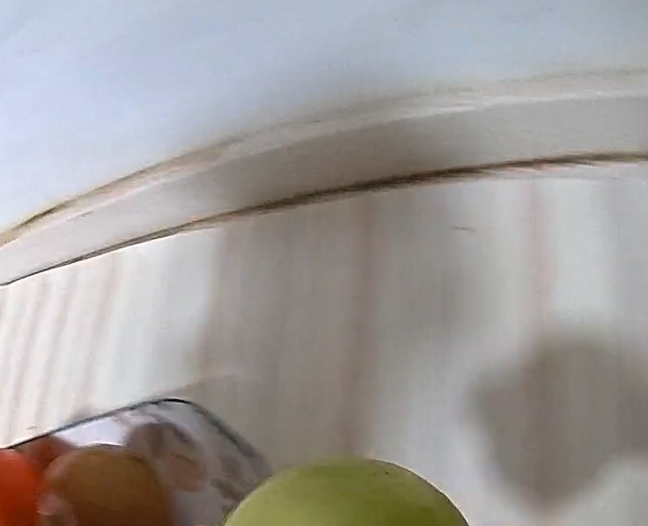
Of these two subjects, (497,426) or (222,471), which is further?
(222,471)

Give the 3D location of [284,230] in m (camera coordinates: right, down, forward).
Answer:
(-0.020, -0.018, 0.287)

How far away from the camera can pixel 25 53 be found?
21.7 cm

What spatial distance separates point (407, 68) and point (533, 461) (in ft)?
0.556

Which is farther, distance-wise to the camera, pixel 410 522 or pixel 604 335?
pixel 604 335

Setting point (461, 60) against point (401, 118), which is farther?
point (401, 118)

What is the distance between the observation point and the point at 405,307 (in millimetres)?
236

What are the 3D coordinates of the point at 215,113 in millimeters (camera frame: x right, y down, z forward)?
(-53, -76, 260)

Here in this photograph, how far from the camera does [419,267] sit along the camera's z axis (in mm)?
243

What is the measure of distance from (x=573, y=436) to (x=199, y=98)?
22.0 centimetres

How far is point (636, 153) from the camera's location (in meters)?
0.225

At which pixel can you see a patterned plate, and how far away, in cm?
(221, 450), 21.9 cm

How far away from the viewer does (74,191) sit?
1.048ft

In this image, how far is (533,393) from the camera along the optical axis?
0.195 m

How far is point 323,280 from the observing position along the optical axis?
26.1cm

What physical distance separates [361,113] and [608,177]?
11.6cm

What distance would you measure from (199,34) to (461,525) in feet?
0.687

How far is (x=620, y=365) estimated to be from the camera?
185mm
